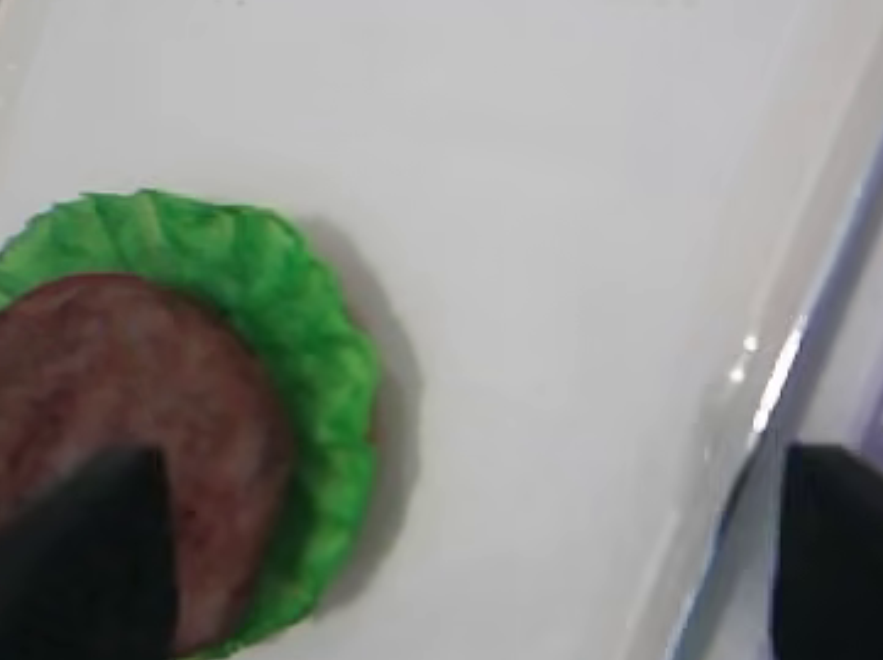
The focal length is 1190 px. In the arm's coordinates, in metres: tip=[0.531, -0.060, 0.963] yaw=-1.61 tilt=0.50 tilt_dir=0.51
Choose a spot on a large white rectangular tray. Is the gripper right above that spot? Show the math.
Large white rectangular tray: pixel (549, 11)
Going straight down, the gripper lands at: (663, 410)
Gap right in the picture ≈ -0.029 m
Gap up in the picture ≈ 0.101 m
Picture right, in the arm's axes = (cos(yaw), sin(yaw)) = (cos(-1.61), sin(-1.61)) = (-0.039, -0.999)
Picture up, in the arm's axes = (-sin(yaw), cos(yaw)) = (0.999, -0.039)
Move = gap right × picture right + gap up × picture up = -0.029 × (-0.039, -0.999) + 0.101 × (0.999, -0.039) = (0.102, 0.025) m
New position = tip + move = (0.531, -0.060) + (0.102, 0.025) = (0.633, -0.035) m
Length of the move = √(0.102² + 0.025²) = 0.105 m
Lined up (within 0.02 m)? 0.105 ≥ 0.02, so no
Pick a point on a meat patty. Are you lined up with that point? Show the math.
Meat patty: pixel (96, 363)
Going straight down, the gripper lands at: (663, 410)
Gap right in the picture ≈ -0.125 m
Gap up in the picture ≈ 0.011 m
Picture right, in the arm's axes = (cos(yaw), sin(yaw)) = (cos(-1.61), sin(-1.61)) = (-0.039, -0.999)
Picture up, in the arm's axes = (-sin(yaw), cos(yaw)) = (0.999, -0.039)
Move = gap right × picture right + gap up × picture up = -0.125 × (-0.039, -0.999) + 0.011 × (0.999, -0.039) = (0.016, 0.124) m
New position = tip + move = (0.531, -0.060) + (0.016, 0.124) = (0.547, 0.064) m
Length of the move = √(0.016² + 0.124²) = 0.125 m
Lined up (within 0.02 m)? 0.125 ≥ 0.02, so no
